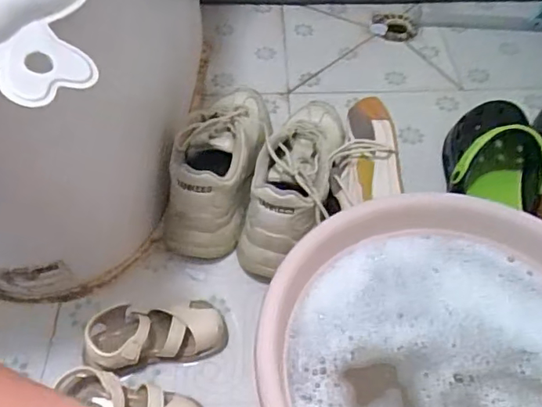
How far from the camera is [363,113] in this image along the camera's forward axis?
0.751 metres

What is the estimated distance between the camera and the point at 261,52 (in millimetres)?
988

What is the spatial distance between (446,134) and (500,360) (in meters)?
0.430

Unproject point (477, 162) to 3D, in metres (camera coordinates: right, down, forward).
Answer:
(0.278, -0.055, 0.725)

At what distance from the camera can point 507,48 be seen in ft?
3.173

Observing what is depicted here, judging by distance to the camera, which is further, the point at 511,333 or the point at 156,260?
the point at 156,260

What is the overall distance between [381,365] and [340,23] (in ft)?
2.407

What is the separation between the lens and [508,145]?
0.803 metres

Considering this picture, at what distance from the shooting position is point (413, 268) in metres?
0.564

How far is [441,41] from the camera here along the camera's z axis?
100.1 centimetres

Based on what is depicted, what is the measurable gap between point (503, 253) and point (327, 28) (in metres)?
0.613

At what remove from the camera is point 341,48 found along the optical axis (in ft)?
3.254

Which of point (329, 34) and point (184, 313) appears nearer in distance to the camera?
point (184, 313)

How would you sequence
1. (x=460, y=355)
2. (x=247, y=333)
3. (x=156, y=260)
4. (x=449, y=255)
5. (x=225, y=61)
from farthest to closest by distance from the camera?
(x=225, y=61)
(x=156, y=260)
(x=247, y=333)
(x=449, y=255)
(x=460, y=355)

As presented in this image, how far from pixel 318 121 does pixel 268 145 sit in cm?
13.6

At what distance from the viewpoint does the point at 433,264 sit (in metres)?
0.569

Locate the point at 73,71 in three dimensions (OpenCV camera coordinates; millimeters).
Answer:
(-127, -85, 345)

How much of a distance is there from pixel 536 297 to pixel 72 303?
525mm

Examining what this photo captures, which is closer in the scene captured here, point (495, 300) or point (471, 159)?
point (495, 300)

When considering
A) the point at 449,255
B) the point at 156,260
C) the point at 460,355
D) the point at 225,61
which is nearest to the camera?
the point at 460,355

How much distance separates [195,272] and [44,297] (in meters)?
0.185

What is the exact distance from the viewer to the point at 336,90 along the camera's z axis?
91.8cm

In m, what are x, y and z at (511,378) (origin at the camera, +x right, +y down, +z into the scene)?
(0.221, 0.162, 0.497)
